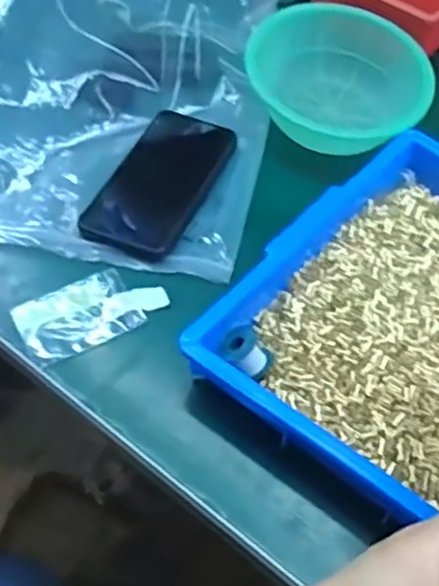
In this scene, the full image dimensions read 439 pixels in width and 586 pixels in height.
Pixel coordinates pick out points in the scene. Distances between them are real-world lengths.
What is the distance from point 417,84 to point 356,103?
5.8 centimetres

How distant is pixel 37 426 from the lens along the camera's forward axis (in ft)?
3.400

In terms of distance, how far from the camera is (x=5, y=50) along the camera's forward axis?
22.82 inches

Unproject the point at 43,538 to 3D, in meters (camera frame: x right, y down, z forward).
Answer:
(-0.273, 0.381, 1.013)

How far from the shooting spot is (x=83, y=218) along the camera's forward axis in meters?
0.540

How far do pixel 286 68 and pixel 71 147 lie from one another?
210 millimetres

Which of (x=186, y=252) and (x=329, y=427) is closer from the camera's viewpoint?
(x=329, y=427)

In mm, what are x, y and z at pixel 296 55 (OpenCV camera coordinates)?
(73, -218, 635)

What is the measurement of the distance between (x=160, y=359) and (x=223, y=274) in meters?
0.086

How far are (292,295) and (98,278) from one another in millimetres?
147

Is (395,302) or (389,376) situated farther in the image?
(395,302)

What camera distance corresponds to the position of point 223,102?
636 mm

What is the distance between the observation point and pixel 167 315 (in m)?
0.494

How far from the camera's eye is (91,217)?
0.541 meters

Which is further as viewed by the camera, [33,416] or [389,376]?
[33,416]

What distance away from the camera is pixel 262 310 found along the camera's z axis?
0.481 metres

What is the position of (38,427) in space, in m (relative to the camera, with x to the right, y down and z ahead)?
(-0.280, 0.211, 1.036)

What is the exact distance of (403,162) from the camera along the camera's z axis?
1.821 feet

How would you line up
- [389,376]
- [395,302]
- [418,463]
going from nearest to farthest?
1. [418,463]
2. [389,376]
3. [395,302]

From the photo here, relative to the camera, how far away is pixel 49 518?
1.016 metres

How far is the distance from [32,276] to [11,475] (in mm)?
599

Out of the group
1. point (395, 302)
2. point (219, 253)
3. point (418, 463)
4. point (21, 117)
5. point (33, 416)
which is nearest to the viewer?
point (418, 463)

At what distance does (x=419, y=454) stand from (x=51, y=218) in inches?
13.36
